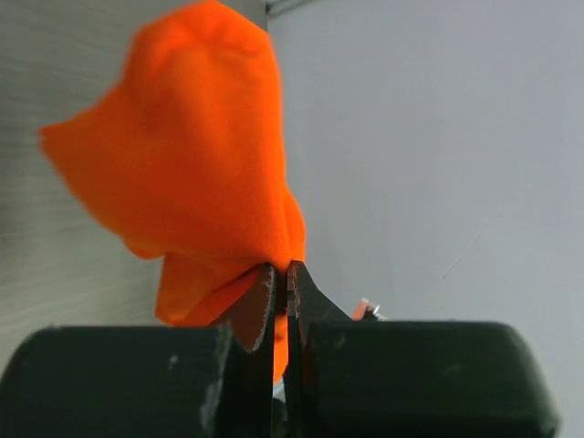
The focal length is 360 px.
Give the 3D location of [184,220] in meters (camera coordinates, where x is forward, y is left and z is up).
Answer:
(0.154, 0.046, 0.000)

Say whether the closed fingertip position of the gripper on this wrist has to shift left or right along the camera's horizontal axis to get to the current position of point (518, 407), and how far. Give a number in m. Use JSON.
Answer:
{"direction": "right", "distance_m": 0.022}

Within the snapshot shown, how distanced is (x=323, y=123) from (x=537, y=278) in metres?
0.479

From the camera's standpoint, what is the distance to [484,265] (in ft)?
2.012

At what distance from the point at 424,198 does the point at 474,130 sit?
0.456 feet

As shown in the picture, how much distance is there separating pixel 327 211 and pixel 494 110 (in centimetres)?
35.5

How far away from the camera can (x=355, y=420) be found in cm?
2.9

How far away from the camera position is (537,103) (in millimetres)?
546

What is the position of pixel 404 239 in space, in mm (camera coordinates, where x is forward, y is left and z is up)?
(685, -214, -35)

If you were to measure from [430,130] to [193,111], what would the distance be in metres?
0.575

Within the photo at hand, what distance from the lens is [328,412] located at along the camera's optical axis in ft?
0.104

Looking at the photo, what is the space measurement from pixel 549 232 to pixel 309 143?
464mm

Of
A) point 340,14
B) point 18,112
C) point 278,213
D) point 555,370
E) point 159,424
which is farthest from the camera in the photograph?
point 340,14

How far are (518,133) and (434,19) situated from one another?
0.242 meters

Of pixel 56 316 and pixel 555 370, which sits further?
pixel 555 370

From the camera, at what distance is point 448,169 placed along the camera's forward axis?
2.060ft

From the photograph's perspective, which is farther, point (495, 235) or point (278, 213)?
point (495, 235)

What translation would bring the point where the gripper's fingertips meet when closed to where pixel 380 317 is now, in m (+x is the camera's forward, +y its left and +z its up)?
(0.310, -0.116, -0.105)

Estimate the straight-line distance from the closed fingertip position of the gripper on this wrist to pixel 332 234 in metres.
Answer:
0.624

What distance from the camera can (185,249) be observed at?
0.157 m

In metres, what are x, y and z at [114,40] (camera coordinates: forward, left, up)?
(0.469, 0.236, 0.239)

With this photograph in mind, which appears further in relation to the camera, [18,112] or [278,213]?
[18,112]

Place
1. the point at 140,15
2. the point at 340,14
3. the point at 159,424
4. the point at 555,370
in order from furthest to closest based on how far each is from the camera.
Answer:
1. the point at 340,14
2. the point at 555,370
3. the point at 140,15
4. the point at 159,424

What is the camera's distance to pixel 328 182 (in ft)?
2.483

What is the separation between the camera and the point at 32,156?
15.22 inches

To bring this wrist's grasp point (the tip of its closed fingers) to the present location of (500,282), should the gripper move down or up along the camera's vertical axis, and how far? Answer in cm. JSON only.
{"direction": "down", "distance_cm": 8.6}

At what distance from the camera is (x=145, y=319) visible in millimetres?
495
